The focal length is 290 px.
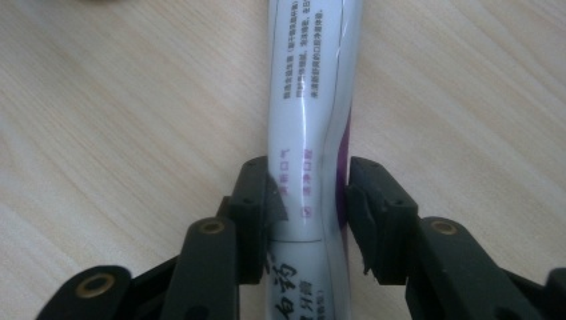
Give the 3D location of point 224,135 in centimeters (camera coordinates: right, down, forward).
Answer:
(-2.4, -1.0, 12.0)

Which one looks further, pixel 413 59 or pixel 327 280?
pixel 413 59

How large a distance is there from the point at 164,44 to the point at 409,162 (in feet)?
0.377

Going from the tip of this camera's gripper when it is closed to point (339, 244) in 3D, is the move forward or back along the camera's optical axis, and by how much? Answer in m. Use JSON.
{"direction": "back", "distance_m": 0.027}

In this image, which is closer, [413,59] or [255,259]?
[255,259]

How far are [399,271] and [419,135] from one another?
0.070m

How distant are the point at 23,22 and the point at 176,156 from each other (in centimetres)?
8.9

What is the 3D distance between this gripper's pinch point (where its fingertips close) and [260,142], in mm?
24

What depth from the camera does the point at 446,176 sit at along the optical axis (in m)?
0.121

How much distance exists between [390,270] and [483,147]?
8.6 centimetres

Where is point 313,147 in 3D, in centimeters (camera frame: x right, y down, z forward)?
(0.9, -0.3, 8.1)

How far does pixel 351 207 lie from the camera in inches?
3.42

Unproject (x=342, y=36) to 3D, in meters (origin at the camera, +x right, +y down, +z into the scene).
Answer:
(0.020, -0.042, 0.098)

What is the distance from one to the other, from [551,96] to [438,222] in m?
0.110

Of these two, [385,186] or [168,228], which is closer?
[385,186]

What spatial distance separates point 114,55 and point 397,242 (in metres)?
0.130

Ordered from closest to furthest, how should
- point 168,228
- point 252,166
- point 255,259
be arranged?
point 255,259, point 252,166, point 168,228

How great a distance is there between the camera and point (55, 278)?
0.364 ft

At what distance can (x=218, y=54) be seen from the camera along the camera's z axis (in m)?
0.124

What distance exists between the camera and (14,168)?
11.6cm

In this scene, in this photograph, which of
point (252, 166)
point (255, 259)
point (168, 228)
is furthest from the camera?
point (168, 228)

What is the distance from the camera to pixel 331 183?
8.5 cm

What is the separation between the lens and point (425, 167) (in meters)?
0.121

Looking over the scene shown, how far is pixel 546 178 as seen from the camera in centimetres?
12.3

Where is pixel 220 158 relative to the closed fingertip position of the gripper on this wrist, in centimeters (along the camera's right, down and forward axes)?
(-3.4, -0.7, 0.6)

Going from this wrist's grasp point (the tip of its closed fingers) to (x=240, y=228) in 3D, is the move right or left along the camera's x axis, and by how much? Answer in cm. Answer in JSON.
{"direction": "left", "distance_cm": 1.9}

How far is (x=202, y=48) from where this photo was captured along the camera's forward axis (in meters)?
0.124
